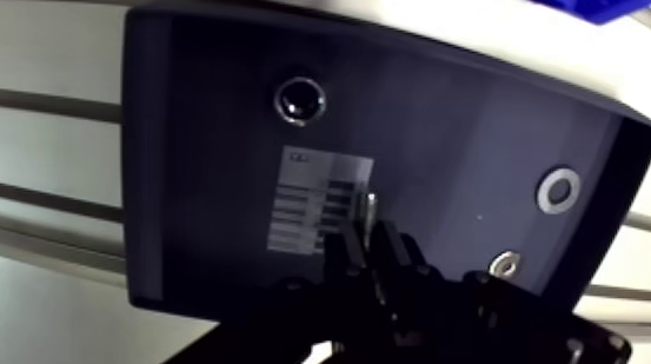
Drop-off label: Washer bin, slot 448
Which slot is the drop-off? The drop-off is slot 448.
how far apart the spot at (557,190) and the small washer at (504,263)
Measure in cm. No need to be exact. 4 cm
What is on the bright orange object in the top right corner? That object is blue, not orange.
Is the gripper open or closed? The gripper looks nearly closed, with only a narrow gap between its fingers.
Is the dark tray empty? No, it has some items on it.
